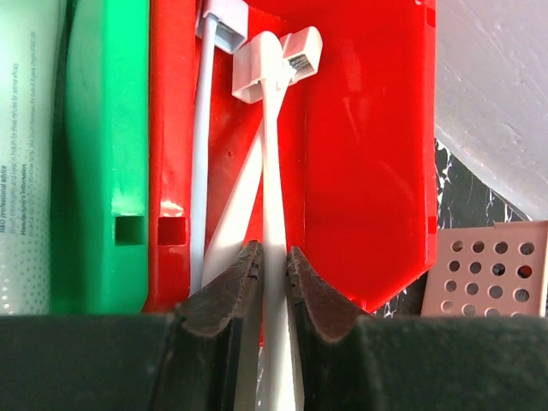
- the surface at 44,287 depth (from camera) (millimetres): 95
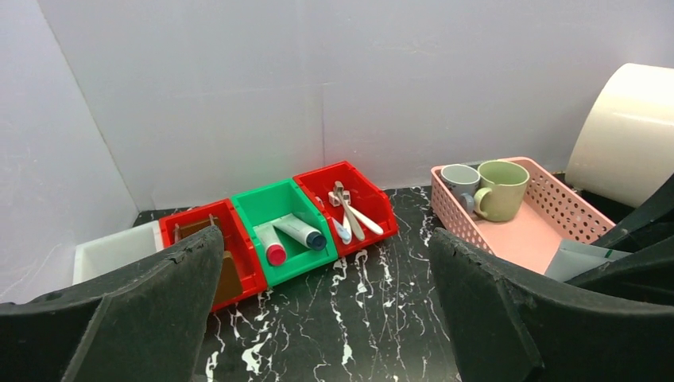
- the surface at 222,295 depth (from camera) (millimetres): 436
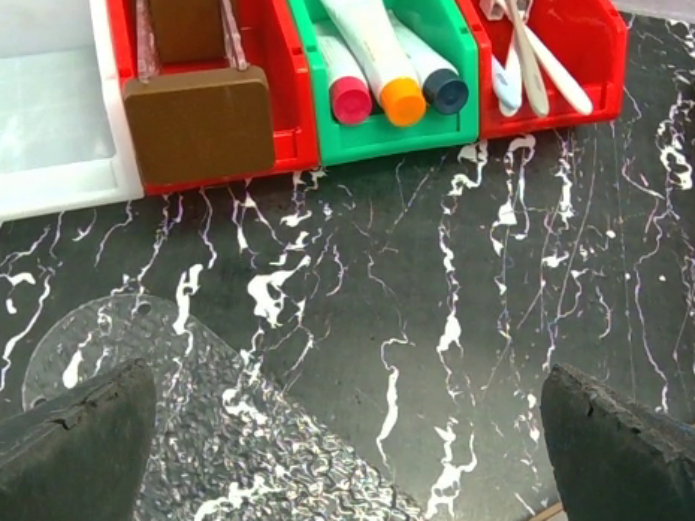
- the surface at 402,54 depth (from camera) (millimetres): 466
